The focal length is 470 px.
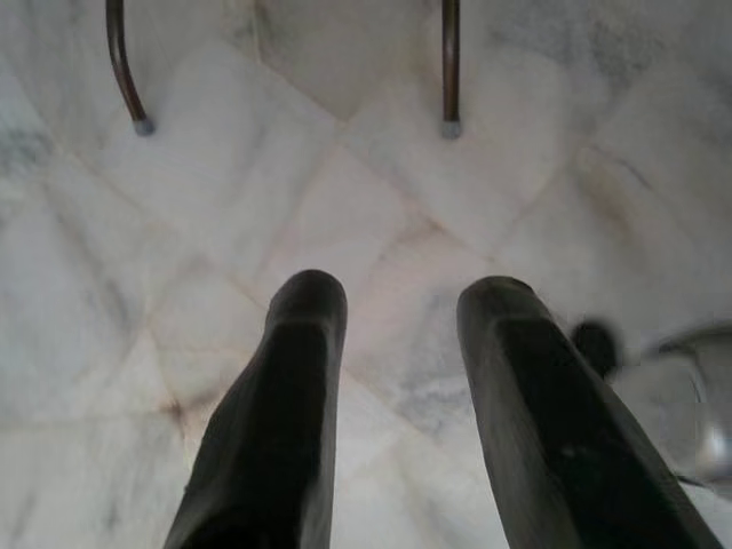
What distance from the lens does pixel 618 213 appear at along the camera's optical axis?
0.62m

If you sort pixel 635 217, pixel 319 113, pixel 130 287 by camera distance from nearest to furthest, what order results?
pixel 635 217 → pixel 319 113 → pixel 130 287

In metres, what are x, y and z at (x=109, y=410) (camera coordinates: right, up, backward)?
(-0.417, -0.220, -0.756)

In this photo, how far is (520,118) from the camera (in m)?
0.64

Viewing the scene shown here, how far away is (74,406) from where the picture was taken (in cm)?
77.1

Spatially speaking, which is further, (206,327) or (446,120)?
(206,327)

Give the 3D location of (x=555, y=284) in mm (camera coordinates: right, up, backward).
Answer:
(253, -14, -630)

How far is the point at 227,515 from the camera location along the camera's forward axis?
0.348 ft

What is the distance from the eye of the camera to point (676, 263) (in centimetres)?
60.6

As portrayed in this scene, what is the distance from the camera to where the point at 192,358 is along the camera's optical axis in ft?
2.37

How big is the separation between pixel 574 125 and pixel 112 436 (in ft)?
2.76

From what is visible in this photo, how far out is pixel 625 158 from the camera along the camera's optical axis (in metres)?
0.62

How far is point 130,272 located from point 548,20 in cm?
72.0

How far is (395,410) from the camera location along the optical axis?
2.186 ft

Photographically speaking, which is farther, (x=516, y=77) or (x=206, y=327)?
(x=206, y=327)

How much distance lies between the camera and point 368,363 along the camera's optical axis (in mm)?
671

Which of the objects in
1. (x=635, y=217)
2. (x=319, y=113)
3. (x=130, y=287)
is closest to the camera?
(x=635, y=217)

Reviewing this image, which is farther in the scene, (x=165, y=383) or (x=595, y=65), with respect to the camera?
(x=165, y=383)

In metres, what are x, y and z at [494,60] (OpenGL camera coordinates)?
(0.176, 0.295, -0.643)

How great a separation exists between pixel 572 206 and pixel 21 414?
93.9 cm

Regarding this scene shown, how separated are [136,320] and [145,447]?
0.20 m

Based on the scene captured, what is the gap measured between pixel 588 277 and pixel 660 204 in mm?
132

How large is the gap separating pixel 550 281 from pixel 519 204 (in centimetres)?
11.3
